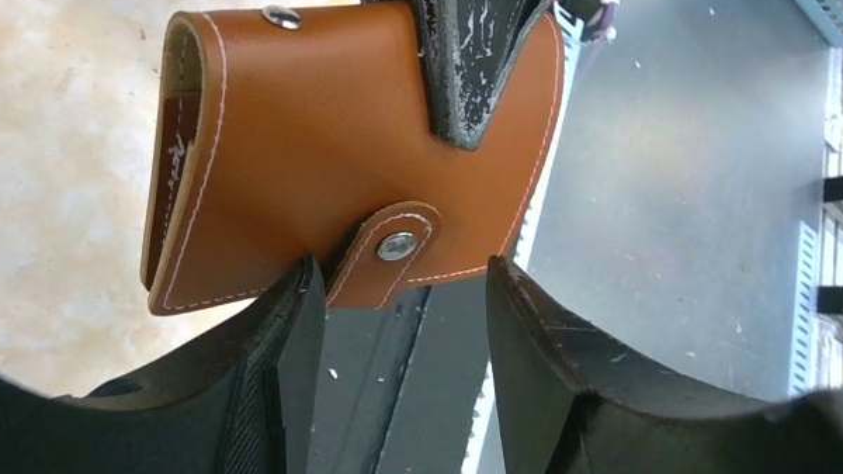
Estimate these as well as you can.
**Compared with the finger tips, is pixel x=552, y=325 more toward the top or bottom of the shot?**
bottom

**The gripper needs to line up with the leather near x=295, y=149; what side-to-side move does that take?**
2.0 cm to the left

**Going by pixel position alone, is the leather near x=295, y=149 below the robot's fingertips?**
no

